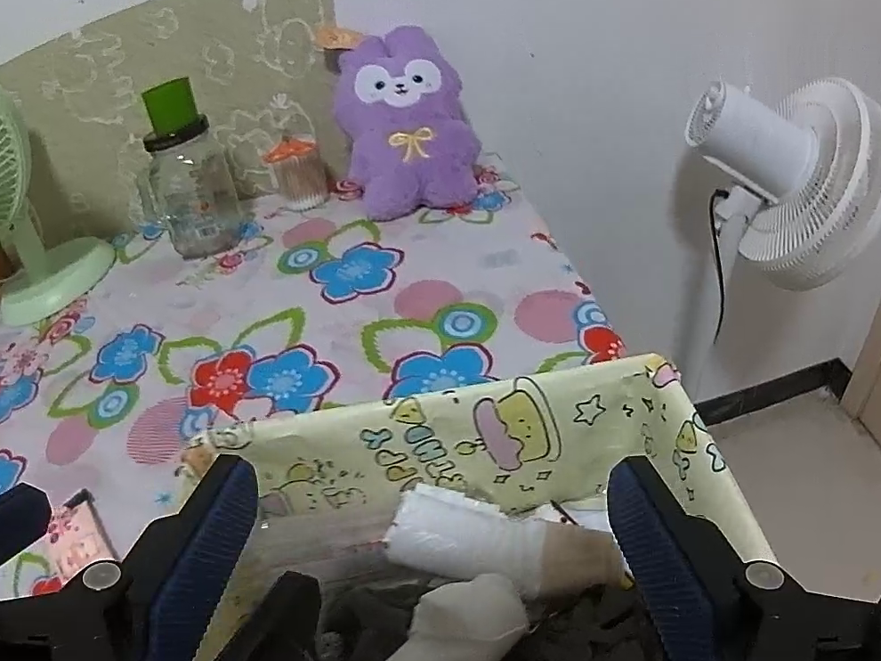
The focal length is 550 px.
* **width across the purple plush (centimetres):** 12.1
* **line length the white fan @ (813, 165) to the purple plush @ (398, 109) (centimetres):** 48.7
